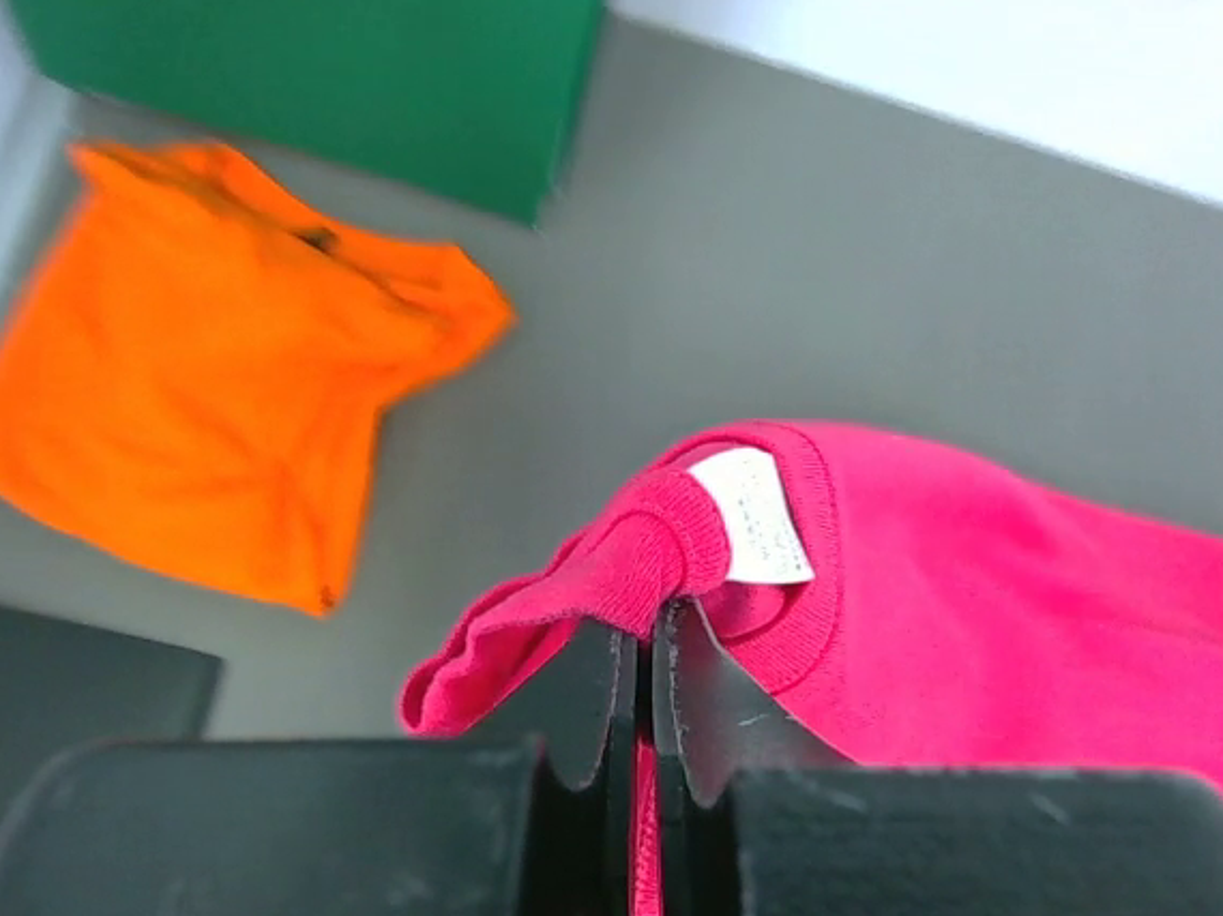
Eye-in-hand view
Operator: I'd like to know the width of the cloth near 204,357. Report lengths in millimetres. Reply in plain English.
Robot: The span of the cloth near 204,357 from edge to edge is 184 mm.
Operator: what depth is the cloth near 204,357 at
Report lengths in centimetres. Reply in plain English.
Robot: Along the camera's viewing axis, the cloth near 204,357 is 40.9 cm out.
